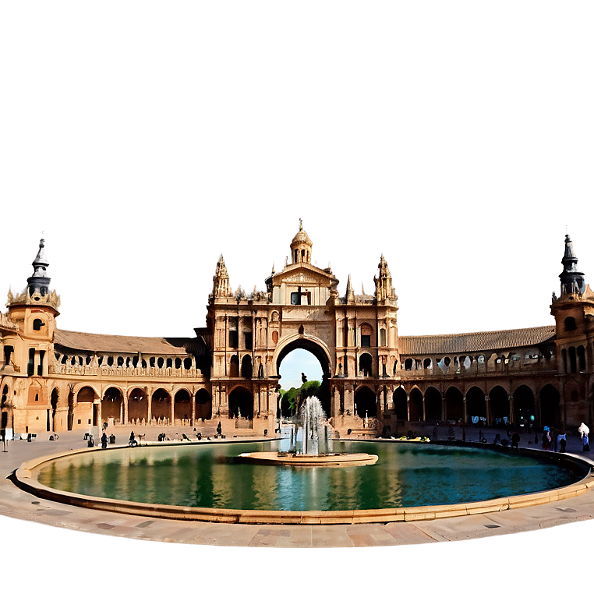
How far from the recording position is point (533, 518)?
1438cm

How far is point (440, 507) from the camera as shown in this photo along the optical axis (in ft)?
49.2

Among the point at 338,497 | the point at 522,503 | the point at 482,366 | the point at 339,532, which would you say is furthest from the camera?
the point at 482,366

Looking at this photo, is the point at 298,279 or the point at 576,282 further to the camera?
the point at 298,279

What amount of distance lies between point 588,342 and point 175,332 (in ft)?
167

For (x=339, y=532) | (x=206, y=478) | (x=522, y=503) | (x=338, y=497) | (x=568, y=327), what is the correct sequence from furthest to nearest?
(x=568, y=327)
(x=206, y=478)
(x=338, y=497)
(x=522, y=503)
(x=339, y=532)

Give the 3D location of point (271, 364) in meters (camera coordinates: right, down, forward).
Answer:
(-2.76, 7.35, 64.05)

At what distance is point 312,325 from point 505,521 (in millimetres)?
51966

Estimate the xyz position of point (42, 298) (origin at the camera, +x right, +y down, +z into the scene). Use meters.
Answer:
(-23.14, 0.19, 53.88)

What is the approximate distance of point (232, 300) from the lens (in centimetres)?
6499

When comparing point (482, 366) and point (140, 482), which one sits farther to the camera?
point (482, 366)

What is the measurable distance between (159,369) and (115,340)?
7.91 m

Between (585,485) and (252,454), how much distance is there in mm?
18534

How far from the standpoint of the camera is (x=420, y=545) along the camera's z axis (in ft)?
39.6

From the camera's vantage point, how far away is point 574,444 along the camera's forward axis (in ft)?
120

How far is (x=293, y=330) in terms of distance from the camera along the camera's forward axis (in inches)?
2592

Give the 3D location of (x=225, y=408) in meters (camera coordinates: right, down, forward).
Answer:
(-7.54, 11.83, 62.13)

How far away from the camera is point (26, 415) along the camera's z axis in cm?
5029

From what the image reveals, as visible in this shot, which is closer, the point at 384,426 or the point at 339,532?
the point at 339,532

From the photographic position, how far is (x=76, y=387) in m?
57.5

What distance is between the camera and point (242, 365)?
64090 millimetres

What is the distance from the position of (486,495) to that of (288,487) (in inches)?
283

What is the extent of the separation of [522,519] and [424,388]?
4967 cm
